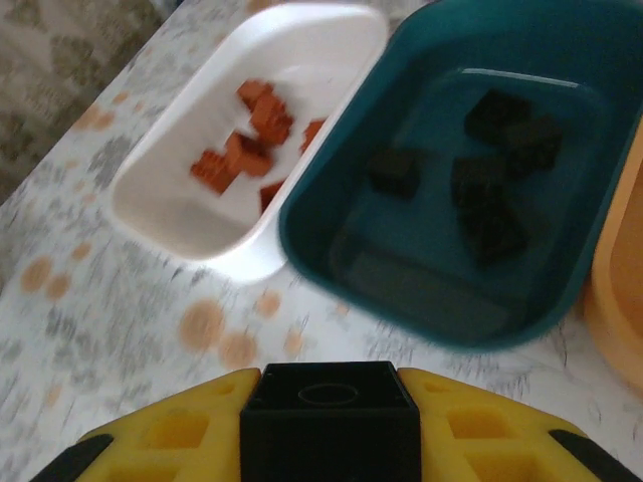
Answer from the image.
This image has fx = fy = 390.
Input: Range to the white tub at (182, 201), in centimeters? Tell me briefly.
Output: The white tub at (182, 201) is at a depth of 35.9 cm.
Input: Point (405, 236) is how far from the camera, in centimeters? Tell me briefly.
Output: The depth of point (405, 236) is 27.8 cm.
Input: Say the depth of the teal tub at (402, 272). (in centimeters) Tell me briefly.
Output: The estimated depth of the teal tub at (402, 272) from the camera is 26.6 cm.
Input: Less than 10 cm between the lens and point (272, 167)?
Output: nope
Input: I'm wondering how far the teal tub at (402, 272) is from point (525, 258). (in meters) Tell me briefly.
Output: The segment joining point (525, 258) and the teal tub at (402, 272) has a length of 0.077 m.
